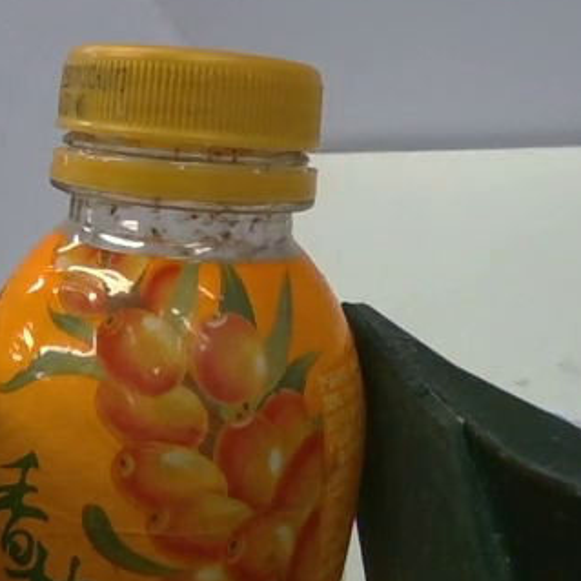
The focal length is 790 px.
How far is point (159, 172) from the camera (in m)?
0.107
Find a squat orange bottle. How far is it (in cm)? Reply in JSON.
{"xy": [164, 403], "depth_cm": 10.0}
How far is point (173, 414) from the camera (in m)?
0.100
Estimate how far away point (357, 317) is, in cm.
13.4
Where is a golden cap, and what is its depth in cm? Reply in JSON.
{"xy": [170, 97], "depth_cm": 10.7}
